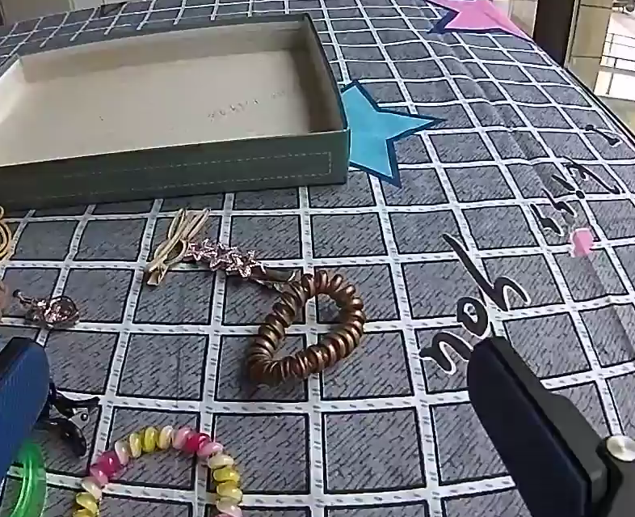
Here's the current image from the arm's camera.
> depth from camera for the spot at pixel (262,26)
I need it in m. No need to be exact. Reply in plain English.
As far as I can tell, the spot at pixel (262,26) is 0.41m from the camera.
> The spot at pixel (411,95) and the spot at pixel (334,177): which is further from the camera? Reply in plain English.
Of the spot at pixel (411,95) and the spot at pixel (334,177), the one farther from the camera is the spot at pixel (411,95).
> Work out how far the spot at pixel (80,358) is from the spot at pixel (446,62). I need it in m. No need to be exact. Reply in plain English.
The vector from the spot at pixel (80,358) to the spot at pixel (446,62) has a length of 0.37m.
> Which is farther away in this picture, the spot at pixel (279,161) or the spot at pixel (446,62)? Reply in plain English.
Given the spot at pixel (279,161) and the spot at pixel (446,62), the farther one from the lens is the spot at pixel (446,62).
> what is distance of the spot at pixel (80,358) to the camera
I need it in m. No need to be exact. Reply in plain English.
Looking through the camera, the spot at pixel (80,358) is about 0.21m away.
> Check whether the distance from the camera to the spot at pixel (100,397) is below 0.08m.
No.
